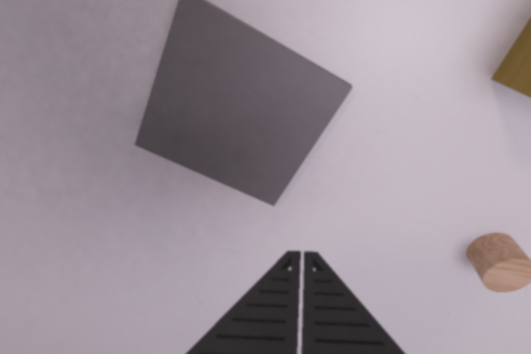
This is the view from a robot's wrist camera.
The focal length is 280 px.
Relative to the jaws, the side-to-side position of the tile at (236, 102) is four centimetres to the left.
From the end effector fingertips to the cylinder it is fifteen centimetres.
The in-plane displacement between the gripper axis and the point at (342, 103) amounts to two centimetres to the right and three centimetres up.
In the gripper's forward direction, the gap from the tips to the point at (245, 92) measures seven centimetres.
The gripper's remaining advance to be level with the tile at (236, 102) is seven centimetres.
In the plane at right angles to the fingers, the tool must move to align with the point at (445, 22) by six centimetres to the right and seven centimetres up.
To point right at the point at (245, 92), I need to shift three centimetres to the left and four centimetres up.
For pointing at the tile at (236, 102), the required shift in the wrist image is up.
